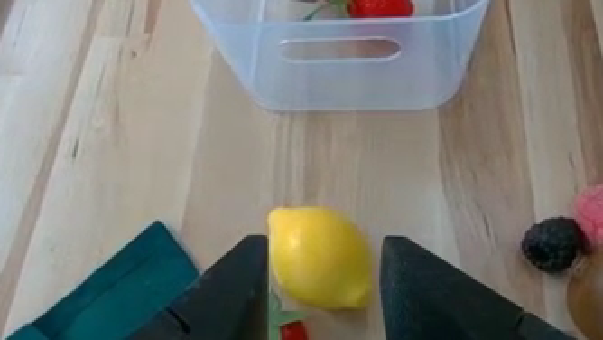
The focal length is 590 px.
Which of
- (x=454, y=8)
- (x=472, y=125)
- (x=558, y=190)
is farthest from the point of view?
(x=454, y=8)

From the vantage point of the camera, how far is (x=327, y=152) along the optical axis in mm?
320

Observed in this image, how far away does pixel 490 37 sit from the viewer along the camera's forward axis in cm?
33.8

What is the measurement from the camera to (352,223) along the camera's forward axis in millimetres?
300

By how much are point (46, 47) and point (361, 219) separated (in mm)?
247

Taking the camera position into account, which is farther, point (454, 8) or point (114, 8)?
point (114, 8)

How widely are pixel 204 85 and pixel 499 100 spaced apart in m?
0.170

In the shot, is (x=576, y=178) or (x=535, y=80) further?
(x=535, y=80)

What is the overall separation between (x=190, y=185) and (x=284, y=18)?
0.126m

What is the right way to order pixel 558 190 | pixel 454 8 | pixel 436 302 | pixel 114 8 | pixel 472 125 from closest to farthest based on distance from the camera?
1. pixel 436 302
2. pixel 558 190
3. pixel 472 125
4. pixel 454 8
5. pixel 114 8

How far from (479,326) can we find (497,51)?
0.289m

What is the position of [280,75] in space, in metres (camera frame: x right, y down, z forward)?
(-0.011, -0.051, 0.316)

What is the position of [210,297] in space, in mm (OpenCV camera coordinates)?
(-12, 17, 78)

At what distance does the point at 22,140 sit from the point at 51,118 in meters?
0.022

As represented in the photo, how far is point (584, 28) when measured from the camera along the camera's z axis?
332 millimetres

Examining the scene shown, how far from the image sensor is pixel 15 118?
364 mm

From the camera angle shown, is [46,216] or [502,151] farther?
[46,216]

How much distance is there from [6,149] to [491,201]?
285 mm

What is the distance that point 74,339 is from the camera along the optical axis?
28.8 cm

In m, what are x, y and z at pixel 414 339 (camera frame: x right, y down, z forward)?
(0.017, 0.025, 0.088)

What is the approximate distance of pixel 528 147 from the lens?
0.997ft

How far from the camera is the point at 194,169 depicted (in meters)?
0.328

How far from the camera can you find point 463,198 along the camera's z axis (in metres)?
0.296
